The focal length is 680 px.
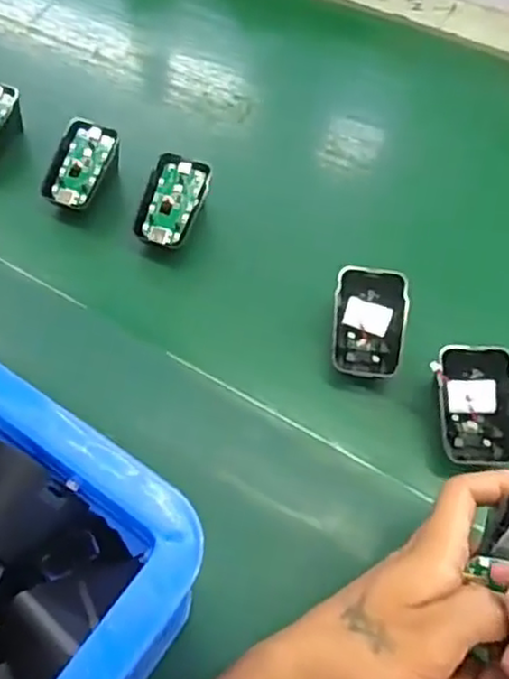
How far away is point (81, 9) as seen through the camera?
0.646 meters

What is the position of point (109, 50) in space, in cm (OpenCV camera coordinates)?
(-13.6, -26.8, 61.2)

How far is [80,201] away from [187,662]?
1.062 feet

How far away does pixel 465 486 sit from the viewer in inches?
13.33

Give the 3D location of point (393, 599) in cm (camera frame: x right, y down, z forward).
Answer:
(5.9, 11.4, 30.6)

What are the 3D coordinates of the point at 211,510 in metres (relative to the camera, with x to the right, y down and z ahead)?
(-0.028, 0.105, 0.417)

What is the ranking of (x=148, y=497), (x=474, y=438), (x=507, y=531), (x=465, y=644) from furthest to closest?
(x=474, y=438), (x=507, y=531), (x=465, y=644), (x=148, y=497)

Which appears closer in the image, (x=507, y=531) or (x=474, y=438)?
(x=507, y=531)

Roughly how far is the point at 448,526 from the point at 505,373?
13.8 centimetres

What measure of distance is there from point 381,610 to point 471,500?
70 millimetres

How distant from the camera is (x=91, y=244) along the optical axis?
0.516m

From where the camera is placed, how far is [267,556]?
1.363 feet

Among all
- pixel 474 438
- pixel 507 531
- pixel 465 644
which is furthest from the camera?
pixel 474 438

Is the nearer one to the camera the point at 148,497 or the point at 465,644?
the point at 148,497

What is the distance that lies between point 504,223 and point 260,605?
375 mm

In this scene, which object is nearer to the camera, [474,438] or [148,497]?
[148,497]

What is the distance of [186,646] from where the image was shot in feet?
1.303

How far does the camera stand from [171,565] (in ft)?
0.823

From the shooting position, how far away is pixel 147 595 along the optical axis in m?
0.246

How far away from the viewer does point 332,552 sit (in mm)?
413

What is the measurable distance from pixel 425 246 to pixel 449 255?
0.021m

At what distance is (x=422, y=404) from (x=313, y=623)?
0.642 feet

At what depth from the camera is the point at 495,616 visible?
29.7 centimetres
